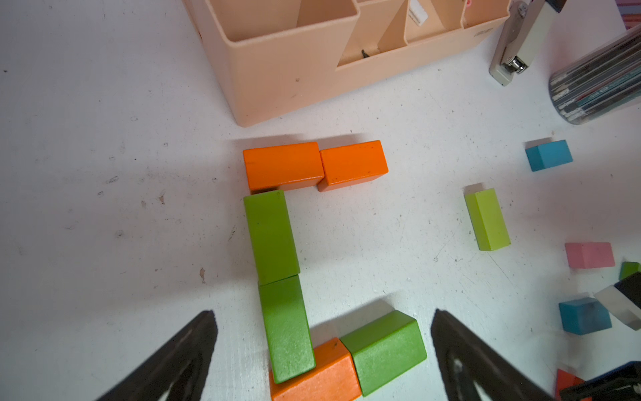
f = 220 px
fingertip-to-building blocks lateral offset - Left by 3.6 cm.
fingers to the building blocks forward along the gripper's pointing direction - 6.7 cm.
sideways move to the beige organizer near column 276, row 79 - Left by 3.0 cm.
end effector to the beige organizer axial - 10.4 cm.
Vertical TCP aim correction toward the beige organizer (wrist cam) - Up.
